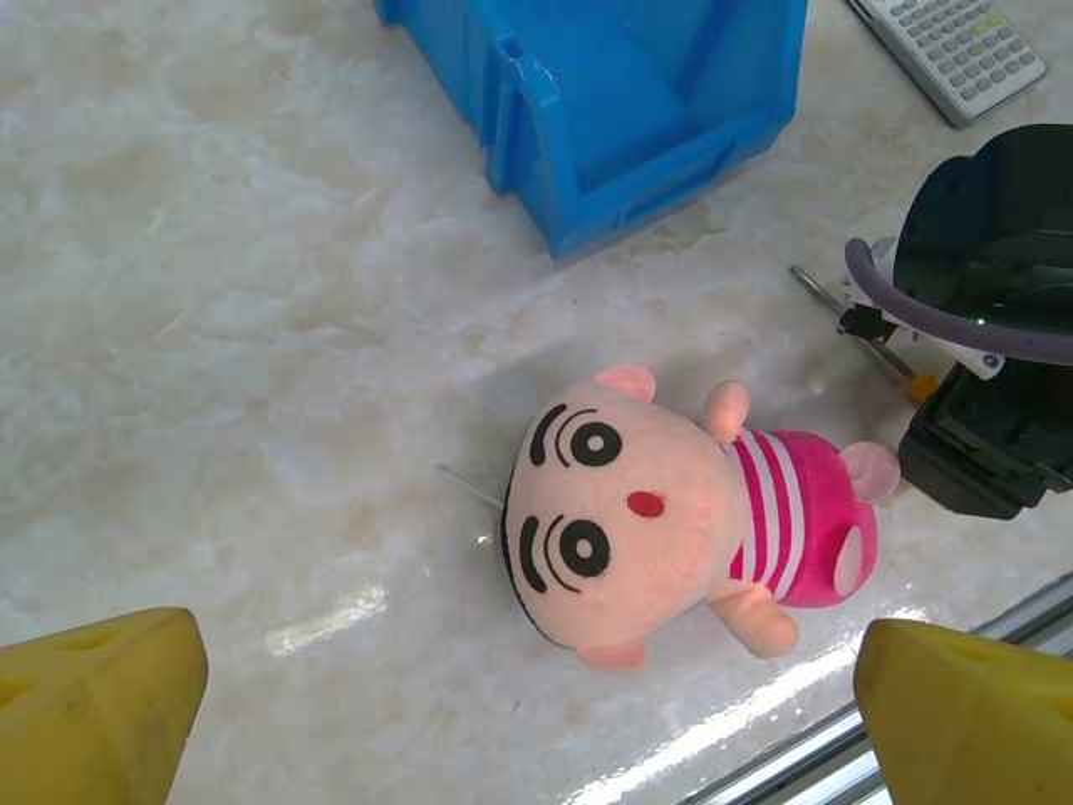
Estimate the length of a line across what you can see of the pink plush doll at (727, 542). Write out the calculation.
Real size: about 16.6 cm
Opposite edges: (511, 481), (863, 581)
Apparent size = sqrt((863 - 511)^2 + (581 - 481)^2) = 366 px
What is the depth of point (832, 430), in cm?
37.8
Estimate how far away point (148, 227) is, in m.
0.367
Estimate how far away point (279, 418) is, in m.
0.350
